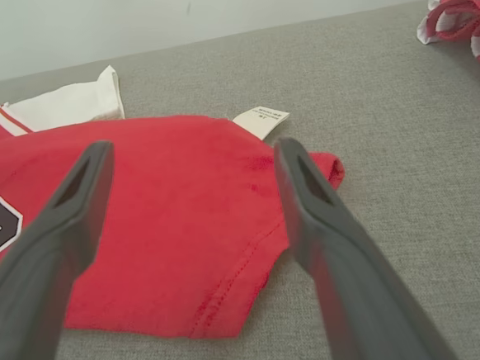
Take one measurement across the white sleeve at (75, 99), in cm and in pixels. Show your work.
True size ≈ 11.6 cm
Edge pixels: (6, 112), (119, 91)
Size in the image = √((119 - 6)² + (112 - 91)²) = 115 px
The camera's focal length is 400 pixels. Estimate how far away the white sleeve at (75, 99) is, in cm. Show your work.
Distance from the camera = focal length · true size / size in the image = 400 · 11.6 / 115 = 40.3 cm
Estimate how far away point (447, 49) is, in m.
0.319
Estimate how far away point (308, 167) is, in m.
0.097
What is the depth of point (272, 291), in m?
0.192
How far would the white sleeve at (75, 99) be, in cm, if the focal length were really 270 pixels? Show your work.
Distance from the camera = focal length · true size / size in the image = 270 · 11.6 / 115 = 27.2 cm
